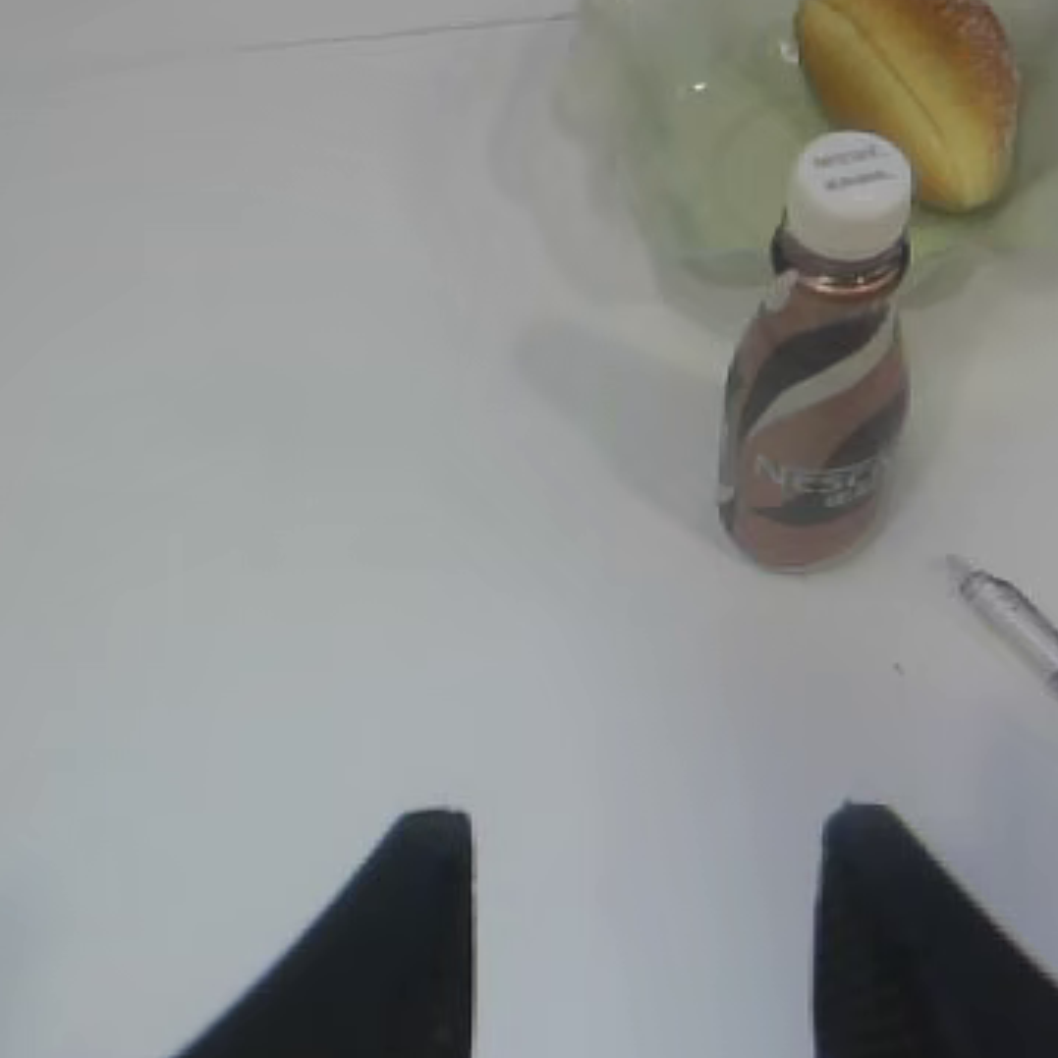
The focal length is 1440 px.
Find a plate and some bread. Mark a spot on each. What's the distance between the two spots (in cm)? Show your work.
Plate: pixel (685, 92), depth ≈ 60.2 cm
Bread: pixel (906, 60), depth ≈ 54.8 cm
Offset across the image ≈ 8.1 cm
Depth offset = 60.2 - 54.8 = 5.4 cm
Straight-line distance = sqrt(offset across the image^2 + depth offset^2) = sqrt(8.1^2 + 5.4^2) = 9.7 cm
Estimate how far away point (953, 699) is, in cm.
47.0
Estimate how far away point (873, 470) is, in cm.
44.5
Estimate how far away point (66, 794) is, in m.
0.460
